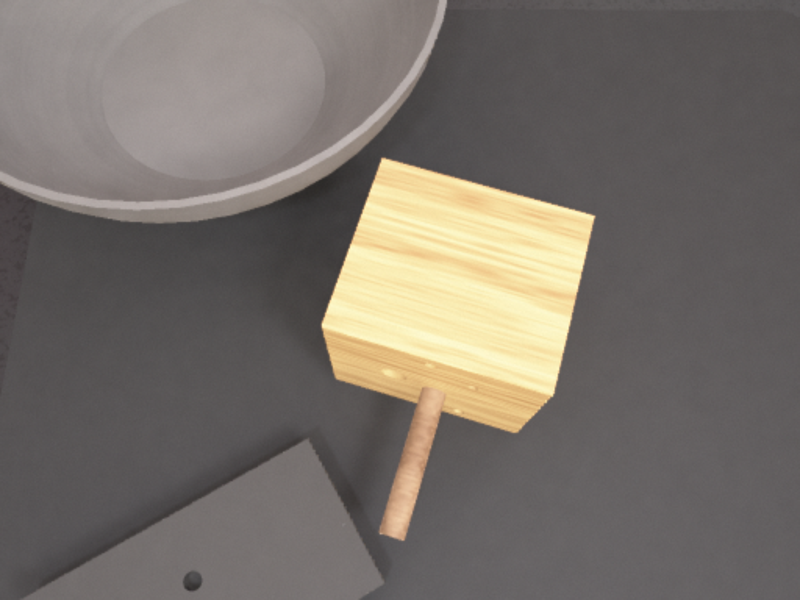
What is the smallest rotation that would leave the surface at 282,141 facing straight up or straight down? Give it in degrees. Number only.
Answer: 0
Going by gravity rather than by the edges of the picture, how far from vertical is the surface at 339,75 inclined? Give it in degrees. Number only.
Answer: 49
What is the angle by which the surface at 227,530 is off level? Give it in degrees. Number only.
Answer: 0
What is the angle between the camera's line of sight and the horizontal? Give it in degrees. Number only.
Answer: 69
